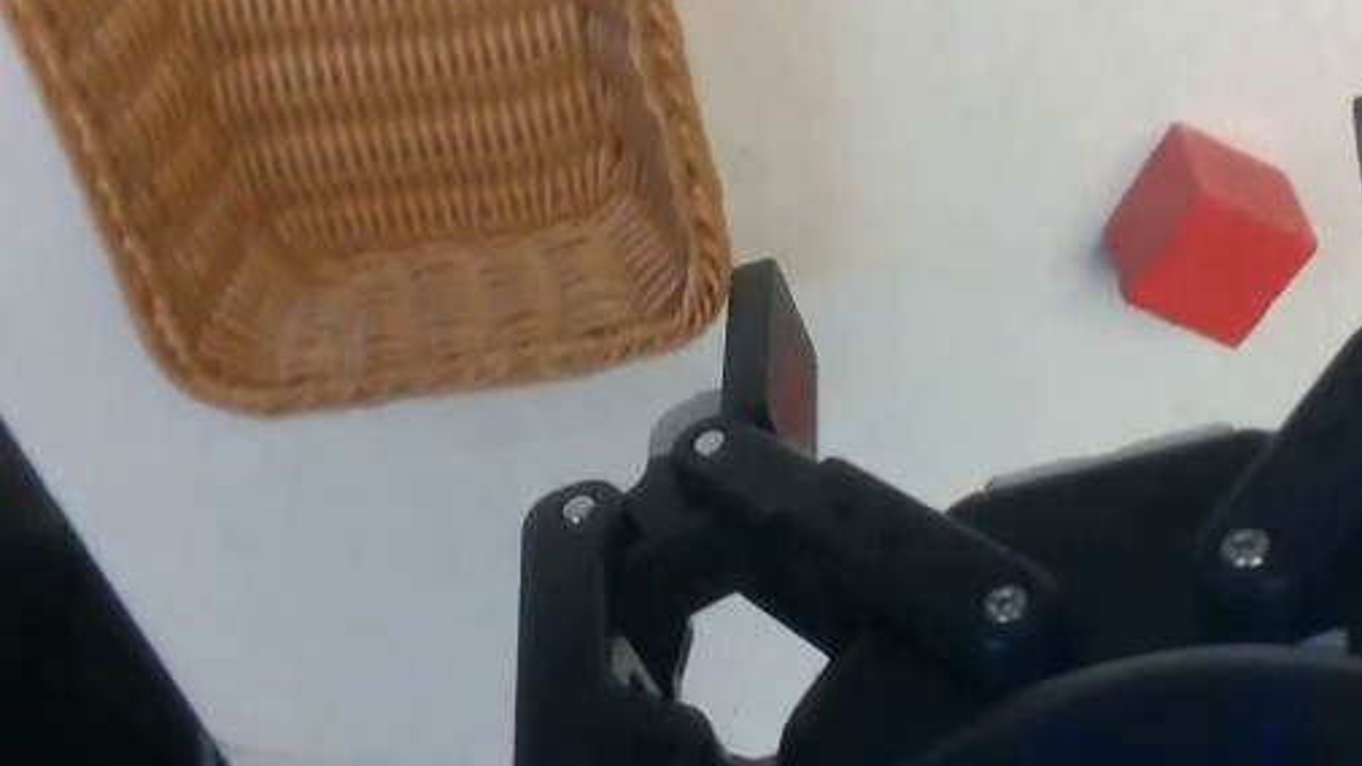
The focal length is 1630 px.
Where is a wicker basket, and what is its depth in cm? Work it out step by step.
Location: (343, 28)
Edge pixels: (51, 106), (674, 22)
Size in pixels = sqrt((674 - 51)**2 + (106 - 22)**2) = 629 px
Physical size ~ 18.5 cm
Distance from the camera = focal length * physical size / size in pixels = 1630 * 18.5 / 629 = 47.9 cm
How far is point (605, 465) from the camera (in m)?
0.670
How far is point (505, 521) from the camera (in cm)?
68.6
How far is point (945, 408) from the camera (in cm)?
65.7
